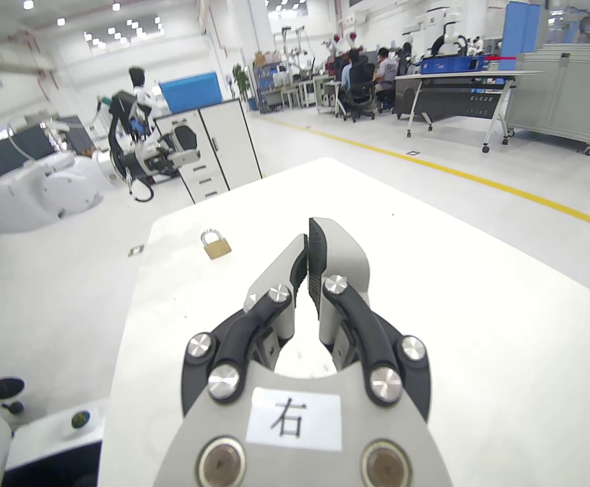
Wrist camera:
Pixel x=426, y=149 is how far from the camera? Answer: roughly 233 centimetres
Which object has the greater depth, pixel x=190, y=53 or pixel x=110, y=434? Answer: pixel x=190, y=53
Please determine how far apart pixel x=426, y=149 and pixel x=190, y=53 are. Answer: roughly 559 centimetres
Which is at less depth: pixel x=444, y=275 or pixel x=199, y=293? Answer: pixel x=444, y=275
Camera distance of pixel x=91, y=193? Answer: roughly 294 centimetres
